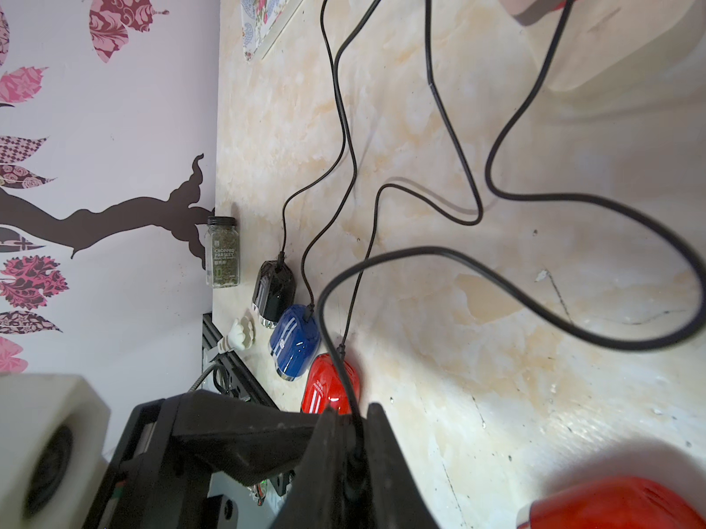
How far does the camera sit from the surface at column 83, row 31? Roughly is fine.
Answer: 47 centimeters.
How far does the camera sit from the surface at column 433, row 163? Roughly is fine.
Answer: 20 centimeters.
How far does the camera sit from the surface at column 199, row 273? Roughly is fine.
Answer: 66 centimeters.
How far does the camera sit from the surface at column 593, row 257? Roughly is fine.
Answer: 14 centimeters.
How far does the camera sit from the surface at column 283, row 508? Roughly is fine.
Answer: 6 centimeters.
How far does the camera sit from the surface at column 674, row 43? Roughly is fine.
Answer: 11 centimeters.
